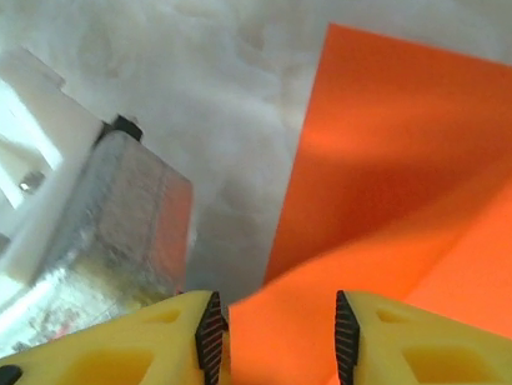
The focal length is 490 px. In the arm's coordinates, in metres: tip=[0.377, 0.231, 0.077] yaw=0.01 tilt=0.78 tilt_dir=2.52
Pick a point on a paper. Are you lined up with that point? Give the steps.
Paper: pixel (438, 160)
Going straight down, the gripper lands at: (414, 245)
Gap right in the image ≈ 0.007 m
Gap up in the image ≈ 0.025 m
Image right, in the arm's axes = (cos(yaw), sin(yaw)) = (cos(0.01), sin(0.01)) = (1.000, 0.010)
Image up, in the arm's axes = (-sin(yaw), cos(yaw)) = (-0.010, 1.000)
Move = gap right * image right + gap up * image up = 0.007 * (1.000, 0.010) + 0.025 * (-0.010, 1.000) = (0.007, 0.025) m
Goal = tip + move = (0.377, 0.231) + (0.007, 0.025) = (0.384, 0.256) m
Length of the move = sqrt(0.007^2 + 0.025^2) = 0.026 m
Lined up (within 0.02 m)? 0.026 >= 0.02, so no
